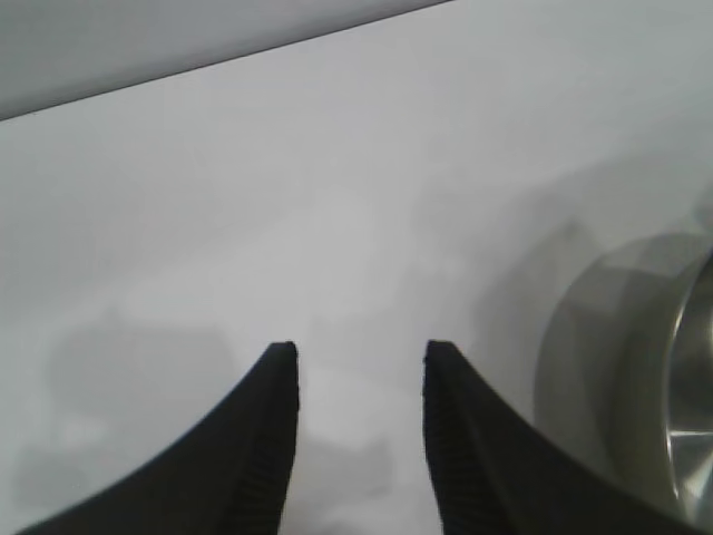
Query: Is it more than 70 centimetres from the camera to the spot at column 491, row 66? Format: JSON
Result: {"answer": false}
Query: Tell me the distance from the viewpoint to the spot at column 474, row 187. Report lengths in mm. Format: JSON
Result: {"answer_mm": 335}
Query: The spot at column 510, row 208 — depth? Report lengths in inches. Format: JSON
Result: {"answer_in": 13.2}
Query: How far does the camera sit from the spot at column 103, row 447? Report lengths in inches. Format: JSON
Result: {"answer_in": 10.4}
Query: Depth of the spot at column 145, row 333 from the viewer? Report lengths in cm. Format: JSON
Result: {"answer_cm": 27.9}
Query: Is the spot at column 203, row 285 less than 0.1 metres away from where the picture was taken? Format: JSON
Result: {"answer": false}
